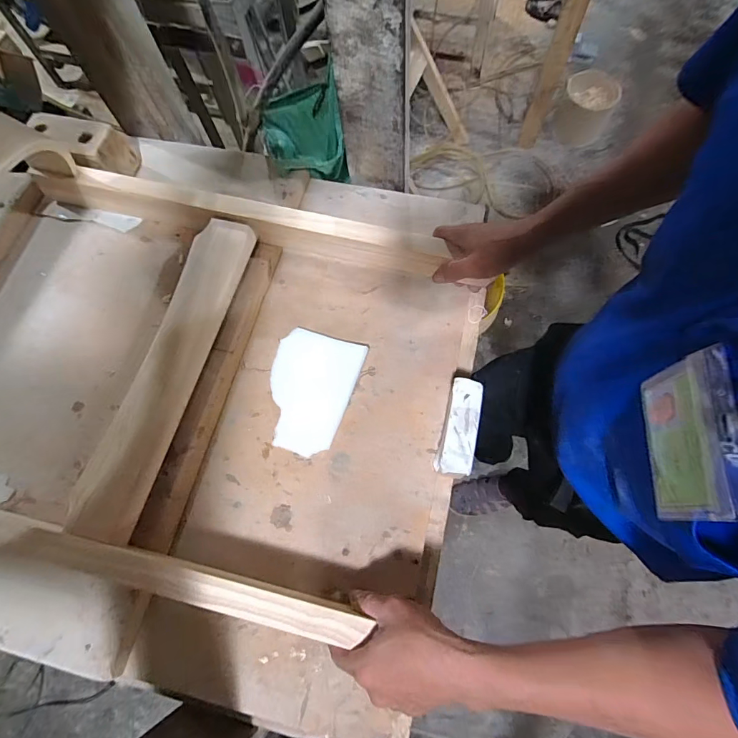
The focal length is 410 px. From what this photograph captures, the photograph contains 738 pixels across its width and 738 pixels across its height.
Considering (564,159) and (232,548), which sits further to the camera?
(564,159)

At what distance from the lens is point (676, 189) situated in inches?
17.01

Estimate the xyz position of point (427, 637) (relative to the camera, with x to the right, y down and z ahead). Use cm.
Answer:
(5.2, 23.8, 35.3)

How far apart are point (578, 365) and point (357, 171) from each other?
490 millimetres

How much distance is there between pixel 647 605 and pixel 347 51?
59.74 inches

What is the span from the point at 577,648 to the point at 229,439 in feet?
1.489

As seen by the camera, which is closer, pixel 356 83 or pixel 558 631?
pixel 356 83

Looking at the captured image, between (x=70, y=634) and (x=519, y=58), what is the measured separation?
2664mm

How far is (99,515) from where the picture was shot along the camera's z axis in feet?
1.492

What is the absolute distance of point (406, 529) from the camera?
50.8 centimetres

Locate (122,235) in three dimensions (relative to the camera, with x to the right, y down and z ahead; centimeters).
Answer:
(-39.3, -21.1, 67.6)

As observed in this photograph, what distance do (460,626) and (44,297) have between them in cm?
128.5

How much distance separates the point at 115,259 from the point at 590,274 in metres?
1.580

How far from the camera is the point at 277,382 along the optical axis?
579mm

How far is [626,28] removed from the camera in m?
2.087

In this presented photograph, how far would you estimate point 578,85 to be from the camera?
5.831ft

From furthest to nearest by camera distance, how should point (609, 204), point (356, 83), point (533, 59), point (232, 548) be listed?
point (533, 59) → point (356, 83) → point (232, 548) → point (609, 204)

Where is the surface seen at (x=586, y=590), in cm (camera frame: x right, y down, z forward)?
(66.8, 68.1, 121.8)

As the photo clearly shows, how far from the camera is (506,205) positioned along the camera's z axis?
179.8 centimetres

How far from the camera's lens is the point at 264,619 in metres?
0.402

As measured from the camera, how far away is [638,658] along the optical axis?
317mm

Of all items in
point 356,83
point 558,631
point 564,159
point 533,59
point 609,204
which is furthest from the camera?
point 533,59

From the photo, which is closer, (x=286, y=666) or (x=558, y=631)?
(x=286, y=666)
